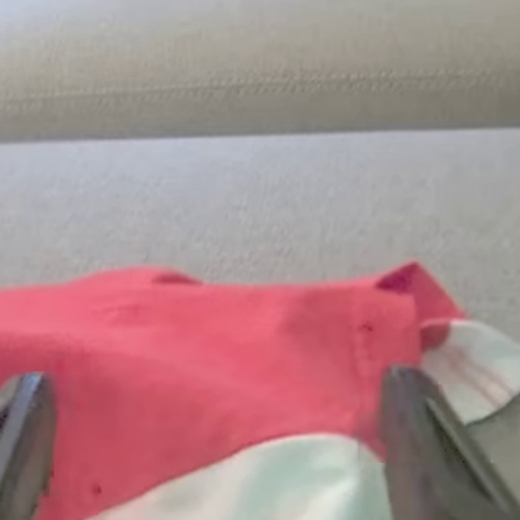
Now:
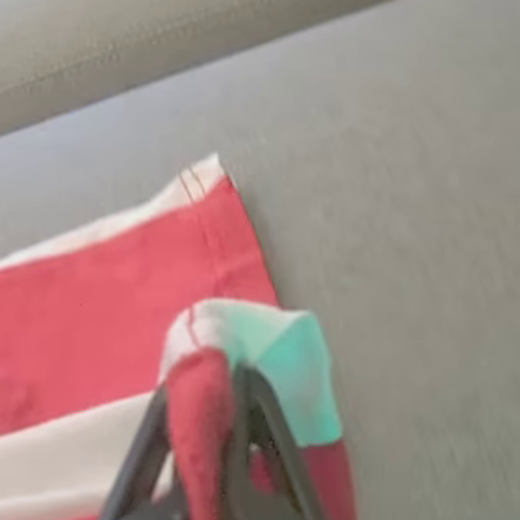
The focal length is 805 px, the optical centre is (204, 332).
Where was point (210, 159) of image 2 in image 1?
[436, 246]
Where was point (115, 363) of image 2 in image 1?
hidden
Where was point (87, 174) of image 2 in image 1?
[286, 216]
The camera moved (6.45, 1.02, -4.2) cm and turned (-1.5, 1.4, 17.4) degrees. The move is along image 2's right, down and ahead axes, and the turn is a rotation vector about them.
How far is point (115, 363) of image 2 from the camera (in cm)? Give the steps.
Match in image 1: hidden, so can't triangulate
Depth: about 25.8 cm
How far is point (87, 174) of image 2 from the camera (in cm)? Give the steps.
Match in image 1: (286, 216)
Lens distortion: small
Without the rotation = (286, 216) rotated by (1.5, -1.4, -17.4) degrees = (225, 179)
Shift in x = 225 - 87 = 138 px
Pixels from centre = 225 - 204 = 21 px
Depth = (focal length * move right - pixels from centre * move ahead) / shift = (805 * 6.45 - 21 * (-4.2)) / 138 = (5192.25 - (-88.2)) / 138 = 5280.45 / 138 = 38.3 cm
